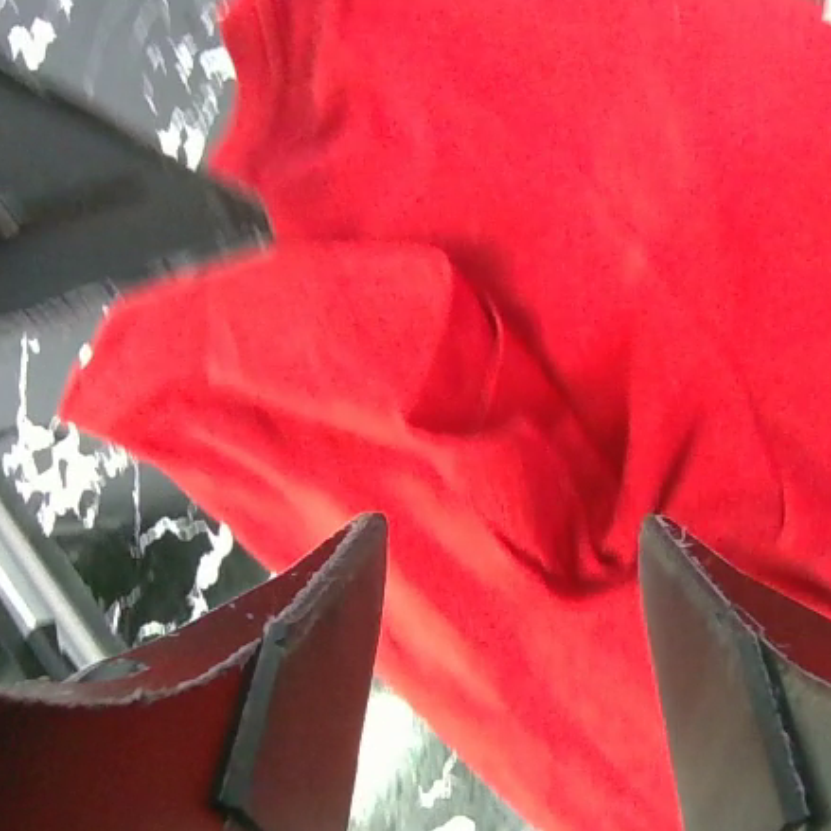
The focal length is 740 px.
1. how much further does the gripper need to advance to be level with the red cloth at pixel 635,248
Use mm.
89
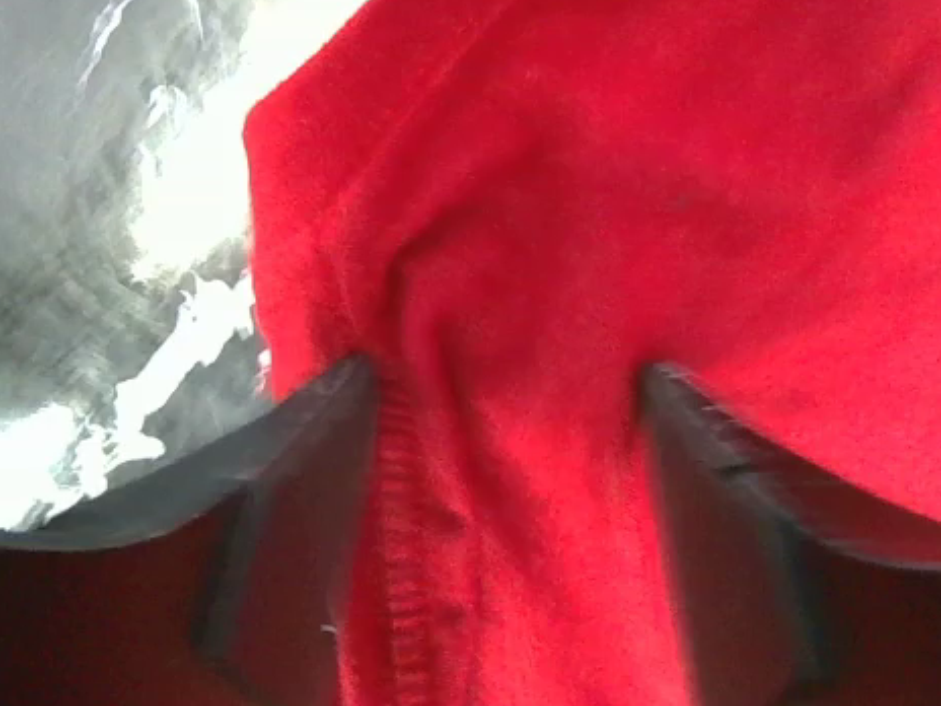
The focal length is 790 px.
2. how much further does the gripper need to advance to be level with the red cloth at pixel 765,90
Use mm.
23
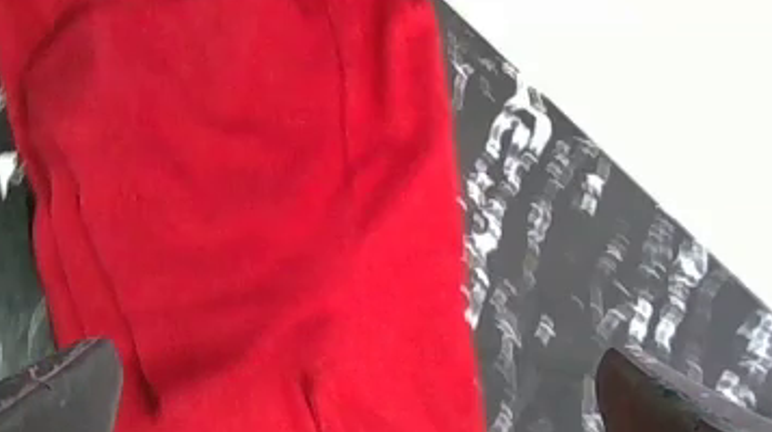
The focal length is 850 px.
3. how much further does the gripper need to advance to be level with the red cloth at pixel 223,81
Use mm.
229
